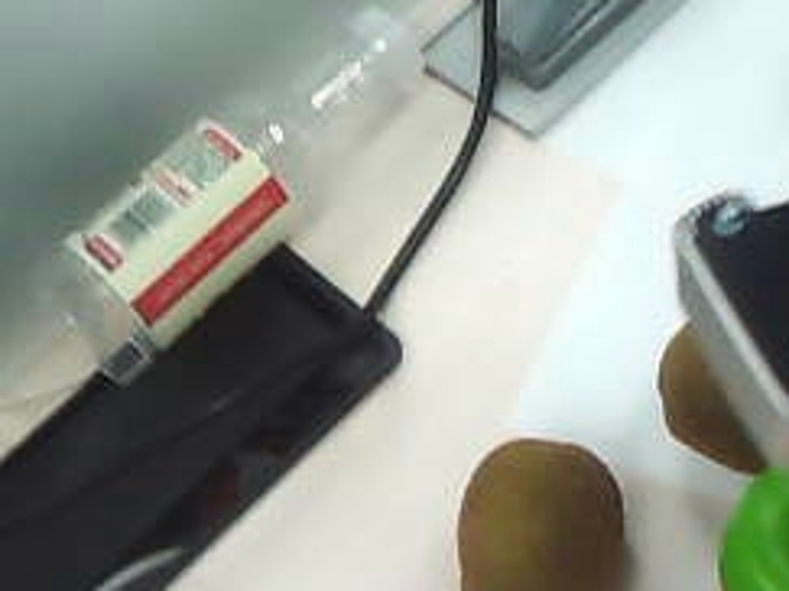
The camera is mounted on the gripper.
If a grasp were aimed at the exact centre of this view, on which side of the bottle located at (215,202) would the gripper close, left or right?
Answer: right
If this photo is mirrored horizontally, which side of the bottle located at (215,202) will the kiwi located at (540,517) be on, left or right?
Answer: left
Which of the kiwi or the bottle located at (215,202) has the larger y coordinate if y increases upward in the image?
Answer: the bottle
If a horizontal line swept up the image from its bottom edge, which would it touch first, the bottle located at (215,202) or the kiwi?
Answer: the kiwi
